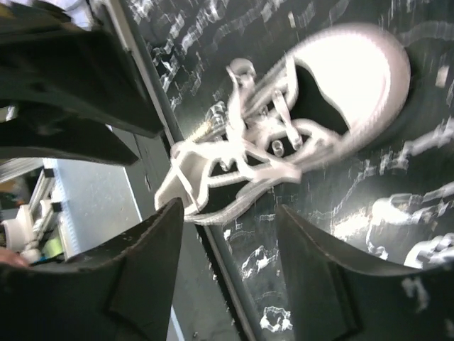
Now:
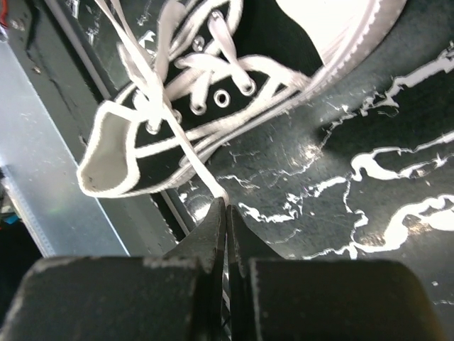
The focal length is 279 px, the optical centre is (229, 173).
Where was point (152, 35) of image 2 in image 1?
[222, 103]
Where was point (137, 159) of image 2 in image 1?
[208, 186]
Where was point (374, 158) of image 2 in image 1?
[392, 202]
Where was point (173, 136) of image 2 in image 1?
[238, 171]
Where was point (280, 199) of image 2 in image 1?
hidden
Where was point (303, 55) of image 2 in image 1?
[337, 122]
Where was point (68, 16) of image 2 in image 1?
[155, 87]
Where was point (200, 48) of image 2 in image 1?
[264, 112]
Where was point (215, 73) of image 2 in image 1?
[273, 129]
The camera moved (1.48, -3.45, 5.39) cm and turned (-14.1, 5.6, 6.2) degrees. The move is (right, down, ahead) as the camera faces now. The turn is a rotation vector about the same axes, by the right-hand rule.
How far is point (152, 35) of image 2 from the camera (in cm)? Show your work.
Match in image 1: (222, 103)
Lens distortion: small
Without the rotation = (222, 103) rotated by (14.1, -5.6, -6.2) degrees = (180, 25)
Shift in x = 180 - 152 = 28 px
Pixels from centre = 180 - 229 = -49 px
Depth = (focal length × move right - pixels from centre × move ahead) / shift = (279 × 1.48 - (-49) × 5.39) / 28 = (412.92 - (-264.11)) / 28 = 677.03 / 28 = 24.2 cm
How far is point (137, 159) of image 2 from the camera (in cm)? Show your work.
Match in image 1: (208, 186)
Lens distortion: small
Without the rotation = (208, 186) rotated by (14.1, -5.6, -6.2) degrees = (177, 120)
Shift in x = 177 - 137 = 40 px
Pixels from centre = 177 - 229 = -52 px
Depth = (focal length × move right - pixels from centre × move ahead) / shift = (279 × 1.48 - (-52) × 5.39) / 40 = (412.92 - (-280.28)) / 40 = 693.2 / 40 = 17.3 cm
